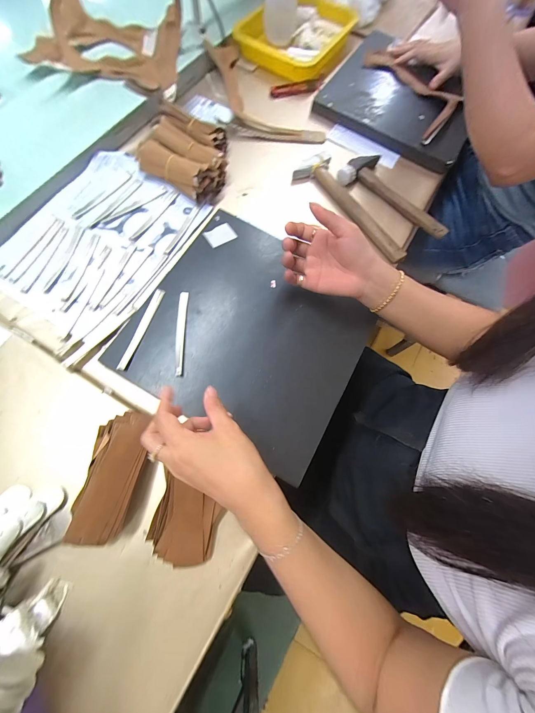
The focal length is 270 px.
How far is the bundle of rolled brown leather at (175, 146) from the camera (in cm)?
46.9
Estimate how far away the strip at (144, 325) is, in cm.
37.3
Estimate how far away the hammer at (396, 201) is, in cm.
49.2
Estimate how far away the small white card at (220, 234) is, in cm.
42.6
